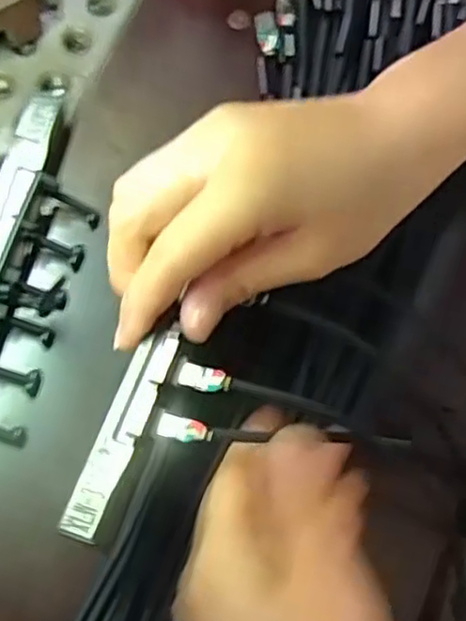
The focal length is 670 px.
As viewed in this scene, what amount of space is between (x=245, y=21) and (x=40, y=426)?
0.720 ft

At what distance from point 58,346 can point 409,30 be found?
0.227m

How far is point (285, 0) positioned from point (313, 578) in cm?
27.5

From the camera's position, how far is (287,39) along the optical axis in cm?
34.5

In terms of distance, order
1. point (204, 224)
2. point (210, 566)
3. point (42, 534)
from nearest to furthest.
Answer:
point (210, 566)
point (204, 224)
point (42, 534)

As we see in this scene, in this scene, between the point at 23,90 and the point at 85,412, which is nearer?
the point at 85,412

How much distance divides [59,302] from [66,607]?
12.8 centimetres

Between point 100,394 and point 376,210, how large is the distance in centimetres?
13.3

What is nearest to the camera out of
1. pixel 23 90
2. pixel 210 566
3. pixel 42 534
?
pixel 210 566

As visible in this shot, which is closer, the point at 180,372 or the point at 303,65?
the point at 180,372

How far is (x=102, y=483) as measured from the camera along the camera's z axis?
0.728 feet

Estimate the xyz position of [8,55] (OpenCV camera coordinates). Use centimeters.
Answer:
(-10.5, -11.7, 32.3)

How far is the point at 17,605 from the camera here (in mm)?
249

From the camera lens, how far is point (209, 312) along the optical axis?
245mm

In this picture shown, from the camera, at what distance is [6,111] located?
31.6 cm

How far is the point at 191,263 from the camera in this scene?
0.234 metres

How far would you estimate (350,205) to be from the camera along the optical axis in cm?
23.9

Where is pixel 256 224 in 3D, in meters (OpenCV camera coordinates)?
(0.007, -0.028, 0.232)

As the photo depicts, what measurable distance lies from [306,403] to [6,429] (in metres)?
0.123

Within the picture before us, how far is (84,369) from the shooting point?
28.7 cm

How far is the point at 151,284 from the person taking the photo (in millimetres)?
238

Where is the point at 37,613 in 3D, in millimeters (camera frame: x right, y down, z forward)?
(-77, 120, 248)
